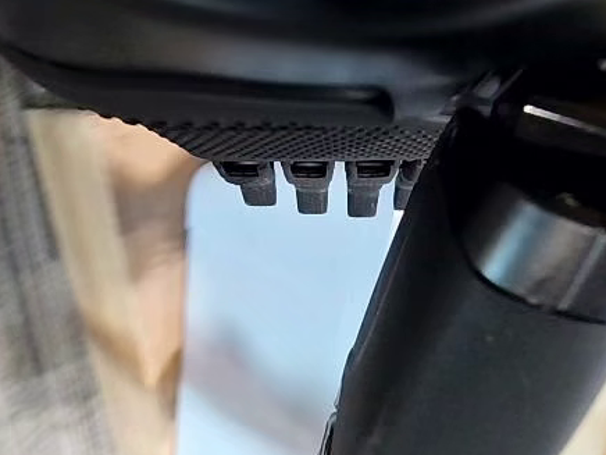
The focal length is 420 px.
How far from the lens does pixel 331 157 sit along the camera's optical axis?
0.098m

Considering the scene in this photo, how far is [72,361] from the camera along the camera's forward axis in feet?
2.005

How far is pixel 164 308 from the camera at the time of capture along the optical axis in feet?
1.621

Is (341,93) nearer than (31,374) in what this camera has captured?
Yes

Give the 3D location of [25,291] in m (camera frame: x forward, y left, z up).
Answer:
(0.560, 0.343, -0.081)

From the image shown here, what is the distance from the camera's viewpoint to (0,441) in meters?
0.569

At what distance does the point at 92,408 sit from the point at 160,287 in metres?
0.289

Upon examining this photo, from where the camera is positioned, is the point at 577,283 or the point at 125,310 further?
the point at 125,310

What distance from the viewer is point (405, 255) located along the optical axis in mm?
61

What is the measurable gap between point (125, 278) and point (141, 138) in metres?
0.148

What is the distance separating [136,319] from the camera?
479mm

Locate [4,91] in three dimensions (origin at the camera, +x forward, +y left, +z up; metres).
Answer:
(0.514, 0.332, 0.152)

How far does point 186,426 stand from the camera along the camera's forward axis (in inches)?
19.01

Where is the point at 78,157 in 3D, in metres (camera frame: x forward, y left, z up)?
(0.454, 0.225, 0.069)

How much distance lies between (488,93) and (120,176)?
0.443m

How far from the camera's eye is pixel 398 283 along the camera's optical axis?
0.061 metres

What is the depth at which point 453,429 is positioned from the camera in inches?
2.38

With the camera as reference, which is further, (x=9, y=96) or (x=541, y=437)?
(x=9, y=96)

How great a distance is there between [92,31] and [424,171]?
4.5 centimetres

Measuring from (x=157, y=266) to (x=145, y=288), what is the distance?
0.027 metres

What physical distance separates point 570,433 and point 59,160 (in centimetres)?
53.5
